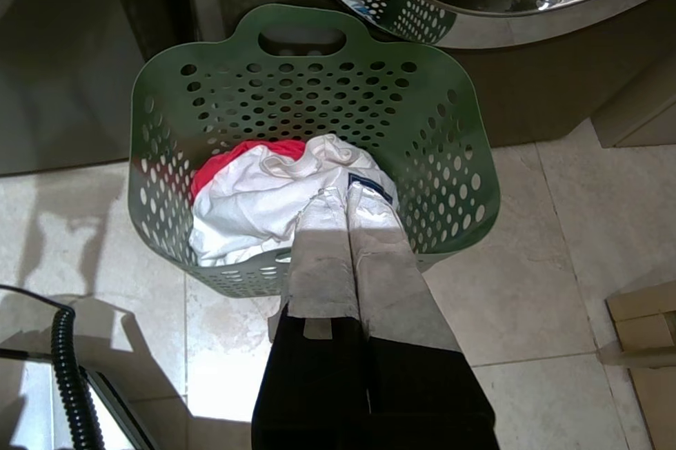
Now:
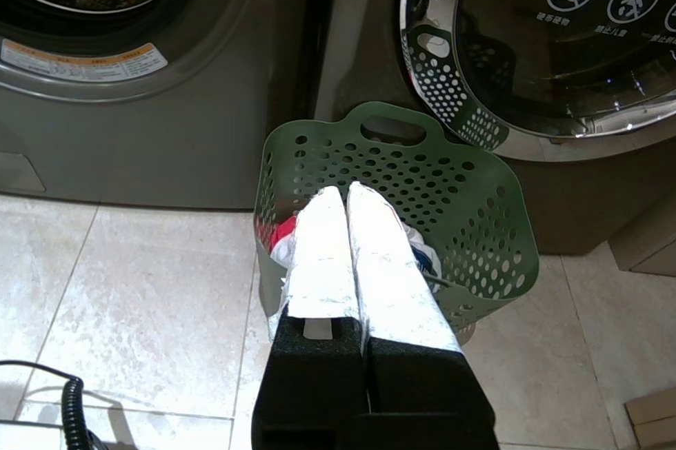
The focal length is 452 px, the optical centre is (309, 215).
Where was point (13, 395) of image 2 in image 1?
out of view
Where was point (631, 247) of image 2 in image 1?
[616, 120]
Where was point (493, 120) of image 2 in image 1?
[431, 6]
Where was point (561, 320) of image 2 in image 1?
[538, 219]
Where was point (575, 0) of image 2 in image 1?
out of view
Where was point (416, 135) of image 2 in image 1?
[333, 39]
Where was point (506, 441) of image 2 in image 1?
[483, 363]
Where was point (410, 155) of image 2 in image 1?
[333, 65]
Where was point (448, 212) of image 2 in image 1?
[395, 123]
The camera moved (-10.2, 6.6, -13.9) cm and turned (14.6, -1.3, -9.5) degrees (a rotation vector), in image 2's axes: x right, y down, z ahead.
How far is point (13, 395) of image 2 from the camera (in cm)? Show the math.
Match in image 1: out of view, so can't triangulate
Depth ≈ 71.2 cm
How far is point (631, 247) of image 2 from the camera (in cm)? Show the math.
Match in image 1: (616, 120)
Lens distortion: small
Corrected for the turn = (616, 120) rotated by (-14.6, 1.3, 9.5) degrees = (631, 289)
Shift in y = 289 - 247 = 42 px
Pixels from centre = 289 - 215 = 74 px
Depth = (focal length · move down - pixels from centre · move ahead) / shift = (452 · 6.6 - 74 · (-13.9)) / 42 = (2983.2 - (-1028.6)) / 42 = 4011.8 / 42 = 95.5 cm
